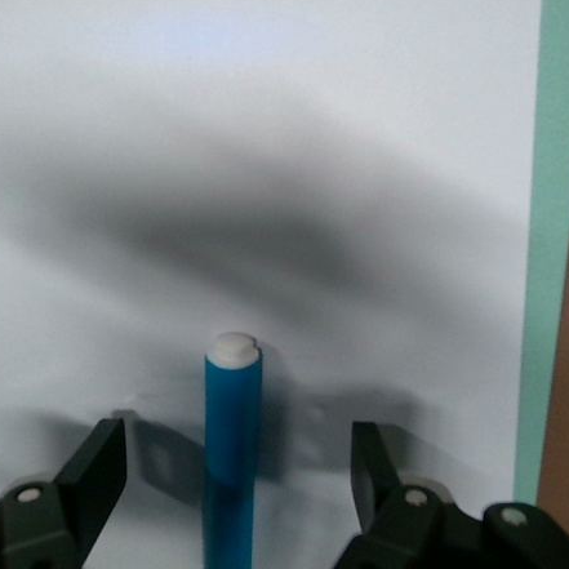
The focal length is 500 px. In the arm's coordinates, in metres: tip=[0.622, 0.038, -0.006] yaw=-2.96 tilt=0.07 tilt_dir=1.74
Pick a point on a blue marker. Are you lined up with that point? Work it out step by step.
Blue marker: pixel (230, 453)
Where the gripper would land: (242, 443)
Offset right in the image ≈ -0.003 m
Offset up in the image ≈ 0.008 m
Image right, in the arm's axes = (cos(yaw), sin(yaw)) = (cos(-2.96), sin(-2.96)) = (-0.984, -0.181)
Image up, in the arm's axes = (-sin(yaw), cos(yaw)) = (0.181, -0.984)
Move = offset right · image right + offset up · image up = -0.003 · (-0.984, -0.181) + 0.008 · (0.181, -0.984) = (0.004, -0.007) m
New position = tip + move = (0.622, 0.038) + (0.004, -0.007) = (0.626, 0.031) m
Distance to move = √(0.004² + (-0.007)²) = 0.008 m
Lined up (within 0.02 m)? 0.008 < 0.02, so yes
